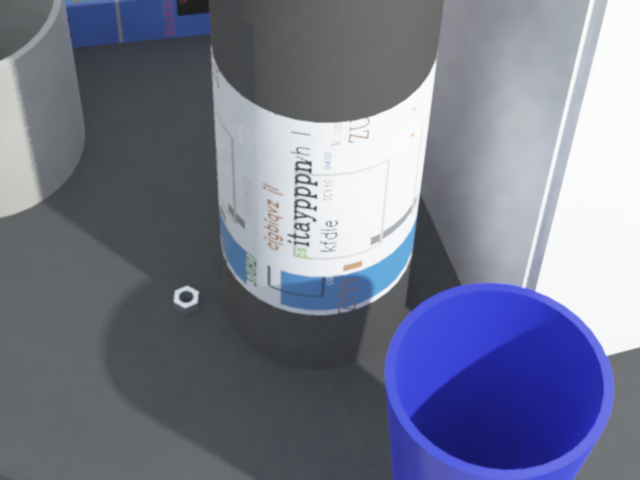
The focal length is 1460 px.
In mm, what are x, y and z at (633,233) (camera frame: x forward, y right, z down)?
(523, 113, -2)

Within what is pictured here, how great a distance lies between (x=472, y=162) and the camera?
56.0cm

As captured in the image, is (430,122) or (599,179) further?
(430,122)

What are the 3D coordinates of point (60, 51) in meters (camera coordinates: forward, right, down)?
(0.591, -0.105, -0.077)

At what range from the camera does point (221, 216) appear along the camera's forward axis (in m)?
0.550

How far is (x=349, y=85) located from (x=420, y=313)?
0.256ft

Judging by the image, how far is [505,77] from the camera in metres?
0.503

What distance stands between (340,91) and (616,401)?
20.2 cm

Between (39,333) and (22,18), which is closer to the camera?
(39,333)

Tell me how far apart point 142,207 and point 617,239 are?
0.704 ft

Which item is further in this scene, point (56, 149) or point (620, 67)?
point (56, 149)

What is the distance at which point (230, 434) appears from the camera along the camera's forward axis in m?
0.567

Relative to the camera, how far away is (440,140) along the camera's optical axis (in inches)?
23.37

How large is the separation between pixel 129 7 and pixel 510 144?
0.768 feet

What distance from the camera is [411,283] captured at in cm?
61.2

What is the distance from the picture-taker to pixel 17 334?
59.2 cm

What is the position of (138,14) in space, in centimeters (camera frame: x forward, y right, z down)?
(67.7, -8.4, -10.5)

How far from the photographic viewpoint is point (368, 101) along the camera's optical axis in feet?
1.510

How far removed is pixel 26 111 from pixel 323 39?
0.636 ft

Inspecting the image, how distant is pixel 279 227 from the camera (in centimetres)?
51.4

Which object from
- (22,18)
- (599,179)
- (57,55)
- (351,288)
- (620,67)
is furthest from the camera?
(22,18)

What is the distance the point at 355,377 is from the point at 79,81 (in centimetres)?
20.2

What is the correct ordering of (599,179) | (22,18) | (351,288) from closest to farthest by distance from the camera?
(599,179), (351,288), (22,18)
